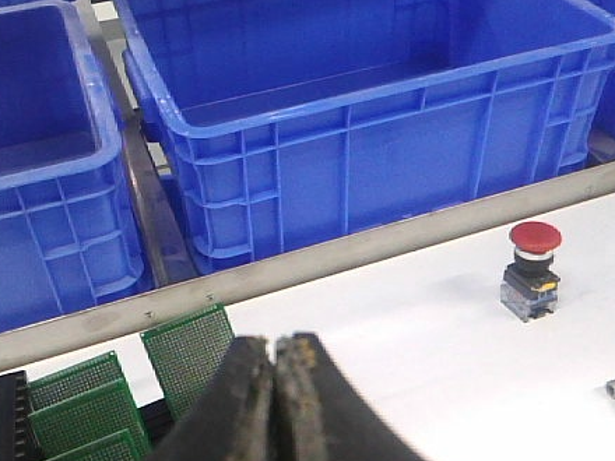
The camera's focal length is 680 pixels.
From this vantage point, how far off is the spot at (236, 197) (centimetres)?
57.6cm

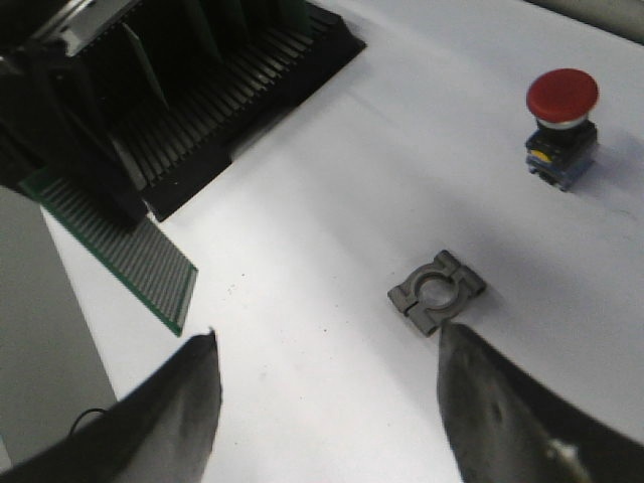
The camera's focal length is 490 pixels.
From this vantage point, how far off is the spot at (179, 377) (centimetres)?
9.1cm

